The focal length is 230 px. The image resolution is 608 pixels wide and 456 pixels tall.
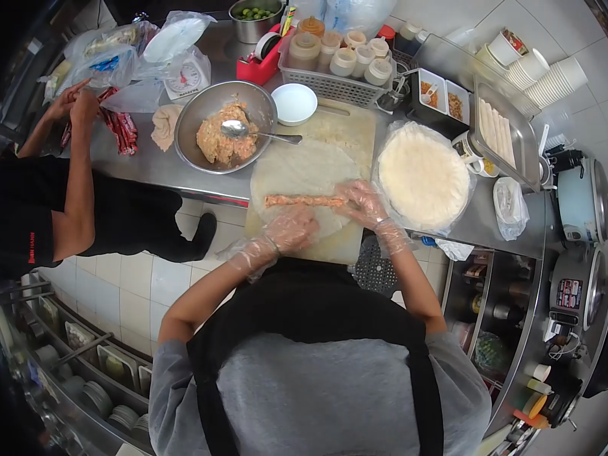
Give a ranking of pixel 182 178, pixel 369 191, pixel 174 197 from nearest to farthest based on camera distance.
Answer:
pixel 369 191 < pixel 182 178 < pixel 174 197

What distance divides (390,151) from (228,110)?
394 mm

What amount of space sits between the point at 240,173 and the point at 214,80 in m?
0.351

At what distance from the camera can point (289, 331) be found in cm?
21.9

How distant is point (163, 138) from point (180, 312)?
1.387ft

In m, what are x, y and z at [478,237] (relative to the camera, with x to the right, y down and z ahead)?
(0.508, 0.026, 0.548)

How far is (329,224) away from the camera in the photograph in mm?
495

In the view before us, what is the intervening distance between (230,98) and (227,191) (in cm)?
22.0

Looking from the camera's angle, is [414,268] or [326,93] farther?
[326,93]

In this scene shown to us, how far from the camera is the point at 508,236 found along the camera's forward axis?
1.772 feet

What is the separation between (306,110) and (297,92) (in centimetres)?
5.3

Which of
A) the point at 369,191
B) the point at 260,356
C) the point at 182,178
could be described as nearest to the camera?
the point at 260,356

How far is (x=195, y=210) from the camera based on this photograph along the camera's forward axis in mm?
1309

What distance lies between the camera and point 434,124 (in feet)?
1.759

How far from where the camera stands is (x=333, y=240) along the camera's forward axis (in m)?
0.503

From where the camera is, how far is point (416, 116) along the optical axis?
1.769ft

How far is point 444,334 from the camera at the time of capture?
0.902 ft

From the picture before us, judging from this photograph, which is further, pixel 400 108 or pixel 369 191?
pixel 400 108

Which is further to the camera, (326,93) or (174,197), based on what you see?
(174,197)

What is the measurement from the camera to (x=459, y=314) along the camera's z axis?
1.279 metres

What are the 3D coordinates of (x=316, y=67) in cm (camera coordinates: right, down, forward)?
(1.7, -36.9, 44.5)

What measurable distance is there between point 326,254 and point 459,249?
32.19 inches

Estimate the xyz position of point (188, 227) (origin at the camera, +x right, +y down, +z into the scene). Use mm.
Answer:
(-673, -6, 1237)
